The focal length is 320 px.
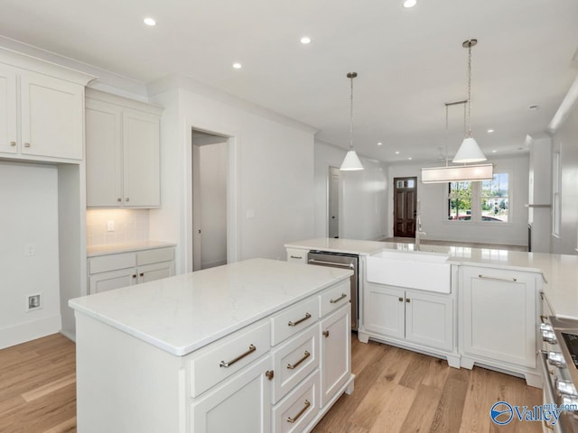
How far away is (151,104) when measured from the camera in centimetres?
365

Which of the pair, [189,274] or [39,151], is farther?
[39,151]

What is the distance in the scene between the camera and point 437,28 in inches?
101

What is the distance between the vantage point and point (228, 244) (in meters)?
4.20

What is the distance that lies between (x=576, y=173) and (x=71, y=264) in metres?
5.84

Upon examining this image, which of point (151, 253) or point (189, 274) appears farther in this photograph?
point (151, 253)

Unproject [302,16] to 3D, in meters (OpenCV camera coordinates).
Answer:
(0.11, -1.52, 2.42)

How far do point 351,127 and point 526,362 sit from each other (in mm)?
4285

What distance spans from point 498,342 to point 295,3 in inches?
115

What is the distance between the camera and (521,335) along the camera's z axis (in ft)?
7.69

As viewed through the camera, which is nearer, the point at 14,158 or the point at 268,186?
the point at 14,158

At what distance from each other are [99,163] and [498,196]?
10.4 m

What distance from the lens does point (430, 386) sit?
2.33 metres

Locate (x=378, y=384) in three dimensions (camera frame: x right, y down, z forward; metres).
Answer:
(0.66, 1.24, 2.35)

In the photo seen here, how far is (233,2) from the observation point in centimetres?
224

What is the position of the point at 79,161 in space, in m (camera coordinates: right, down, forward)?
(-1.93, -0.50, 2.94)

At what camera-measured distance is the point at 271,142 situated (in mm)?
4789

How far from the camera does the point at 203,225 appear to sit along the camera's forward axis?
16.8 feet

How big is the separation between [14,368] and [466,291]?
371 centimetres

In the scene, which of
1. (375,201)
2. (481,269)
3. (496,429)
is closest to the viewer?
(496,429)

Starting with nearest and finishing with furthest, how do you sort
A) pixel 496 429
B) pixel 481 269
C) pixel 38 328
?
pixel 496 429 → pixel 481 269 → pixel 38 328

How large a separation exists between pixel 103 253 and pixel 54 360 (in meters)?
0.97

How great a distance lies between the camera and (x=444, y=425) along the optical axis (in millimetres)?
1915
